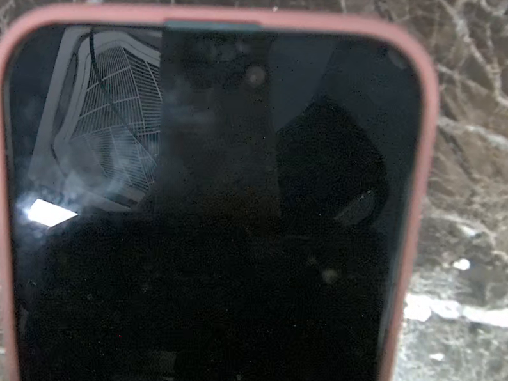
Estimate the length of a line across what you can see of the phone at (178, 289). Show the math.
Physical size ≈ 8.2 cm
Edges: (2, 289), (405, 289)
Apparent size = 405 - 2 = 403 px
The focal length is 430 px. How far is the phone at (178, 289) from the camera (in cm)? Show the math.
Depth = focal length × physical size / apparent size = 430 × 8.2 / 403 = 8.7 cm
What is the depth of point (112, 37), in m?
0.081
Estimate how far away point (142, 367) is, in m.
0.090
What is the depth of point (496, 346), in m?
0.146
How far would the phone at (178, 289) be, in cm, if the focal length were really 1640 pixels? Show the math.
Depth = focal length × physical size / apparent size = 1640 × 8.2 / 403 = 33.4 cm
